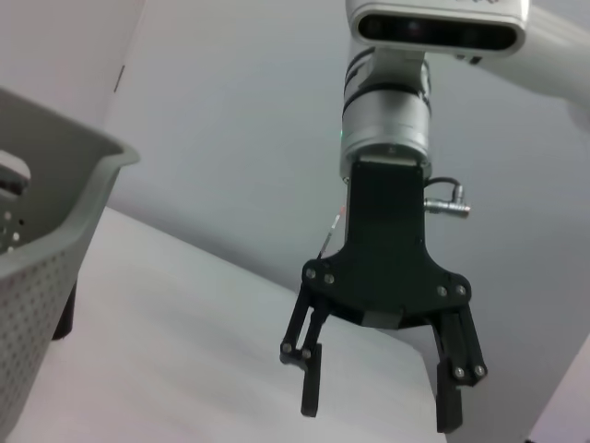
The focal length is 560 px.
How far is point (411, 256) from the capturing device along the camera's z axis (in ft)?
1.078

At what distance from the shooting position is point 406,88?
1.256 ft

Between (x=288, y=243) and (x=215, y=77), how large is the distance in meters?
0.271

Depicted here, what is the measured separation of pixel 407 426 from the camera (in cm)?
58.1

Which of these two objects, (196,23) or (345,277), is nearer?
(345,277)

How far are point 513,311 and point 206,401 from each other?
550 mm

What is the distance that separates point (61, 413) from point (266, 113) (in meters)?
0.557

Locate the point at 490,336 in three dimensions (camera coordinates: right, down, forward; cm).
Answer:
(30.4, 16.7, 85.2)

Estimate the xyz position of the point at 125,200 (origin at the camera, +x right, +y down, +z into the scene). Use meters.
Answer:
(-0.256, -0.038, 0.887)

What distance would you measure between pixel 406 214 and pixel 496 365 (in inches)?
23.96

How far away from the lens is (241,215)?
87.0 centimetres

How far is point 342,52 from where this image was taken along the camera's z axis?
0.813 metres

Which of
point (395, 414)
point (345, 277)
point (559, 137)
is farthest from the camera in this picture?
point (559, 137)

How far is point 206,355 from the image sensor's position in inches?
21.20

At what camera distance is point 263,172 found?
33.66 inches

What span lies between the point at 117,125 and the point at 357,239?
636 millimetres

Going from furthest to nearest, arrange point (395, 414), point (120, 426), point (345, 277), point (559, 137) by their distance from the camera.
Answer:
point (559, 137) > point (395, 414) > point (120, 426) > point (345, 277)

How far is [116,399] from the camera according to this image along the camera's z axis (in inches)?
16.54

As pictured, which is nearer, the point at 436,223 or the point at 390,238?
the point at 390,238

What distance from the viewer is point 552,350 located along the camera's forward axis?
0.841 metres

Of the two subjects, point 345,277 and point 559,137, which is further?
point 559,137

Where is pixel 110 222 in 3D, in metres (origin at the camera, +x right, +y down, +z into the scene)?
(-0.248, -0.003, 0.782)

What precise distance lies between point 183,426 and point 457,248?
0.544 meters
